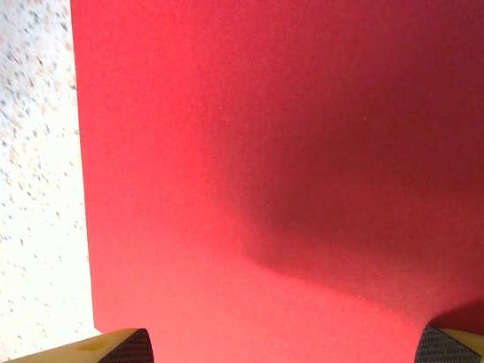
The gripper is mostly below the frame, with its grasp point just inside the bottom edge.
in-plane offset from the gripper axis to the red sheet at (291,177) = right by 1 millimetre / up by 39 millimetres
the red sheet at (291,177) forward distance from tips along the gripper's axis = 24 millimetres
